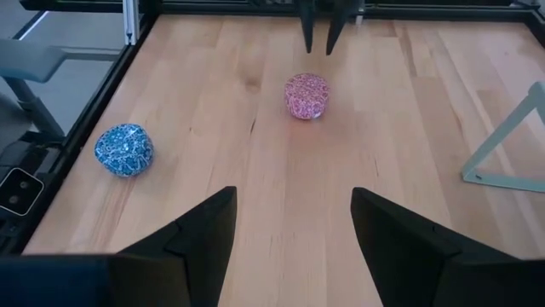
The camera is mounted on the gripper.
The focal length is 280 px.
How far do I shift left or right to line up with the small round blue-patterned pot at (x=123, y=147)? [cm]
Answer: Best guess: 18.5 cm left.
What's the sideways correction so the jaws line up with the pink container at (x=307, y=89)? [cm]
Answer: 3.8 cm right to line up with the pink container at (x=307, y=89).
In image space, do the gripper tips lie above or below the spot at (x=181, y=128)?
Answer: In the photo, the gripper tips are below the spot at (x=181, y=128).
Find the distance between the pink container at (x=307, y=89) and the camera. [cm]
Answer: Somewhere near 37.5 cm.
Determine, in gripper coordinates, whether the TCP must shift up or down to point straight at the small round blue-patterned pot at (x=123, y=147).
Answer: In the gripper's frame, the vertical direction toward the small round blue-patterned pot at (x=123, y=147) is down.
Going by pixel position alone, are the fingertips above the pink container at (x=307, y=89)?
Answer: No.
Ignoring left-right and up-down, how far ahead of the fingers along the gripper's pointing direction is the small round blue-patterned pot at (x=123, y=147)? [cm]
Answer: 20.9 cm.
